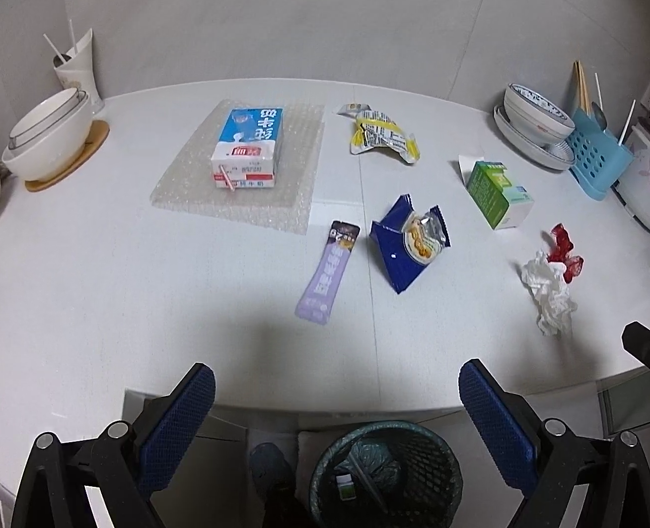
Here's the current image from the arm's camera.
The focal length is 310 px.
Q1. Where in the image do you see a slim purple sachet, and how far from the camera (in centimetres)? It may not be in the frame, in which case answer 'null'.
A1. x=329, y=273, 26.4 cm

Q2. Where along the depth axis is the spot at pixel x=372, y=37, counting from the camera? Answer in centimetres. Tell me briefly.
A2. It's 42.6 cm away.

Q3. Let me know the depth of the spot at pixel x=277, y=225. Answer in centimetres. Tell me briefly.
A3. I'd say 29.4 cm.

Q4. Give the pixel coordinates of the broad white counter. It may not be in the frame, in which case answer 'null'.
A4. x=90, y=275

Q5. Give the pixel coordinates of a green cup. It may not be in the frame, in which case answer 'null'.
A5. null

Q6. Locate the blue-and-white milk carton and estimate the distance from the camera (centimetres). It may not be in the frame, in which case answer 'null'.
A6. x=247, y=149, 28.9 cm

